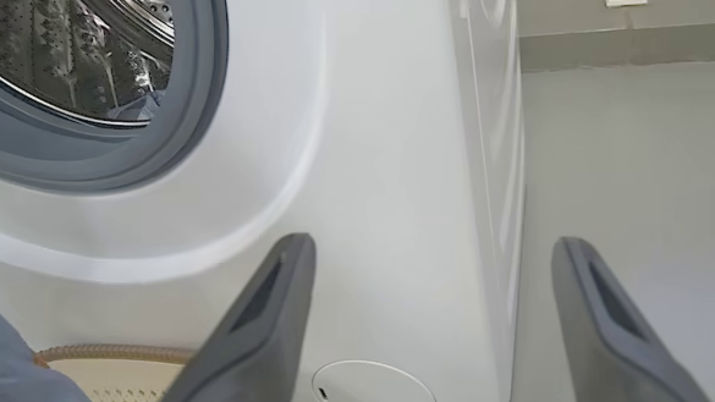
Which is the closer of the two, the surface at [450, 280] or the surface at [527, 268]?
=> The surface at [450, 280]
How far is the surface at [554, 80] from me, looking through this camera in mm?
=> About 989 millimetres
What's the depth to the surface at [7, 292] in mm?
=> About 516 millimetres
